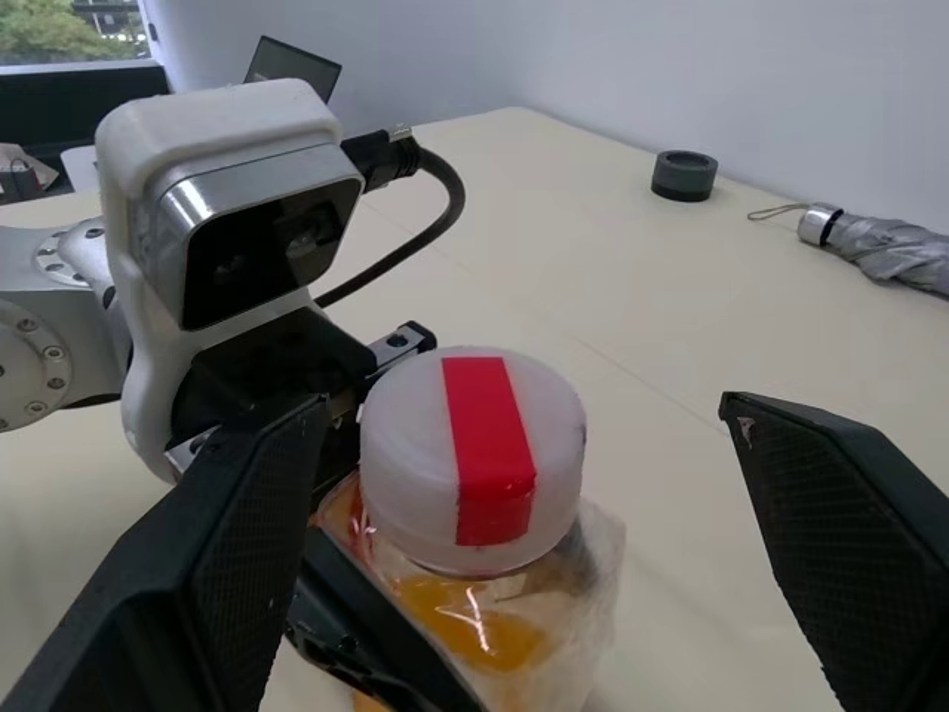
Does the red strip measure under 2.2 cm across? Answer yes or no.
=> yes
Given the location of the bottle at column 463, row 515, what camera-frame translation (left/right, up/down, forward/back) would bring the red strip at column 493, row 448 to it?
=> 0.5 cm left; 1.0 cm down; 0.2 cm back
